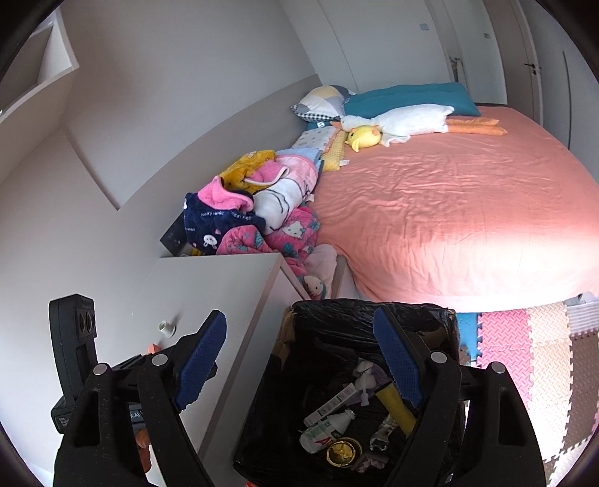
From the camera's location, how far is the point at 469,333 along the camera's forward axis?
0.762 metres

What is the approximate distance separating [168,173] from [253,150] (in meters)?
0.555

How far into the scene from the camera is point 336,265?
2.567ft

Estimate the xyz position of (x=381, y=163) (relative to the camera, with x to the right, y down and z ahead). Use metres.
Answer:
(0.409, -0.446, 1.048)

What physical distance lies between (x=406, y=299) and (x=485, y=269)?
0.337 metres

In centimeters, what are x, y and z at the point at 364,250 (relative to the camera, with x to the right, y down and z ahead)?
(22.0, -0.5, 77.0)

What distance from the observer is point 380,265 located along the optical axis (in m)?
0.764

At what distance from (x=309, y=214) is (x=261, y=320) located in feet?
1.761

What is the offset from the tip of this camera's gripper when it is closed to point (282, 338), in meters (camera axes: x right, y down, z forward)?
(-0.036, 0.128, 0.290)

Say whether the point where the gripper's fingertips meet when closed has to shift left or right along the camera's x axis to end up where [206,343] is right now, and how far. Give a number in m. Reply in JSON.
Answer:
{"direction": "left", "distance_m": 0.042}

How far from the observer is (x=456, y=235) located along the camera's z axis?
0.628 m

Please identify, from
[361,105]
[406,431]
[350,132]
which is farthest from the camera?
[361,105]

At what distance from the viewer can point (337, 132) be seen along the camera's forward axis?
1.403m

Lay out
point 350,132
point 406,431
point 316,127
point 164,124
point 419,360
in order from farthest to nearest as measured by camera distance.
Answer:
point 316,127, point 350,132, point 164,124, point 406,431, point 419,360

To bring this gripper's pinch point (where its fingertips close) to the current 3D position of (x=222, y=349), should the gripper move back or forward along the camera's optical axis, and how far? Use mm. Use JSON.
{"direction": "forward", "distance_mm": 201}

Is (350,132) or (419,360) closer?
(419,360)

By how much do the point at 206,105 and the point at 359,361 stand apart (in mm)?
1133

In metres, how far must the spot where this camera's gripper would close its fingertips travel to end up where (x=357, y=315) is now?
0.302

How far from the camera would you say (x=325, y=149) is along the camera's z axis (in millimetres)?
1241

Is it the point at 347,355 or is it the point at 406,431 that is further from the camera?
the point at 347,355

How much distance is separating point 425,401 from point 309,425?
1.625 feet

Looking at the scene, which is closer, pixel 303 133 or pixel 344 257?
pixel 344 257

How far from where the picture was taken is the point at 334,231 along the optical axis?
2.722 feet

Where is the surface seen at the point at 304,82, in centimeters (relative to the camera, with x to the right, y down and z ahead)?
(3.8, -160.2, 174.5)

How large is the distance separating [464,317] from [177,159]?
53.91 inches

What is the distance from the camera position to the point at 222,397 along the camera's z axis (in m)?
0.275

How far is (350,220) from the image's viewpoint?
2.770 feet
